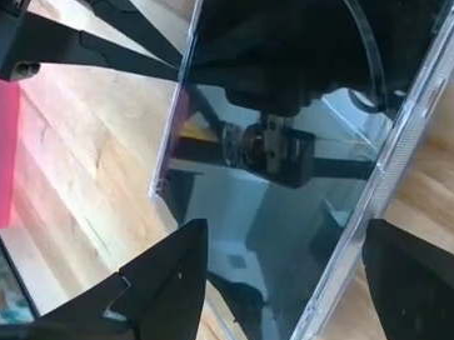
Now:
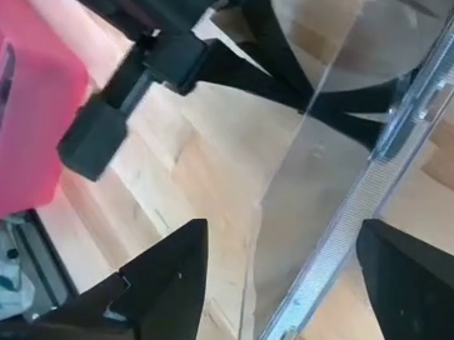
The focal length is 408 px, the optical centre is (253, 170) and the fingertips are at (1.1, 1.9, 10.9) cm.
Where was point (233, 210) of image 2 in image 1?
[149, 213]
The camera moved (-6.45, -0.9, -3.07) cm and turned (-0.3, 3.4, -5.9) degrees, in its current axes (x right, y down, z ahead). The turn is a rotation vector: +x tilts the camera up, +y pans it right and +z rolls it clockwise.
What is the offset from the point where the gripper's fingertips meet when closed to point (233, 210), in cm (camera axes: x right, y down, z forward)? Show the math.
Match in image 1: (149, 213)
Lens distortion: small
Without the rotation = (149, 213) rotated by (0.3, -3.4, 5.9) degrees = (119, 199)
Parallax in x = 119 - 233 = -114 px
Pixels from centre = 119 - 253 = -134 px
Depth = (focal length · move right - pixels from centre · move ahead) / parallax = (408 · (-6.45) - (-134) · (-3.07)) / (-114) = (-2631.6 - 411.38) / (-114) = -3042.98 / (-114) = 26.7 cm
Right of the camera = (x - centre x) · depth / focal length = (233 - 253) · 26.7 / 408 = -1.3 cm
Down from the camera = (y - centre y) · depth / focal length = (210 - 170) · 26.7 / 408 = 2.6 cm
Offset = (right, down, depth) - fingertips = (-1.3, 2.6, 26.7) - (1.1, 1.9, 10.9) = (-2.4, 0.7, 15.8) cm
Would closing now pinch that exact spot? no
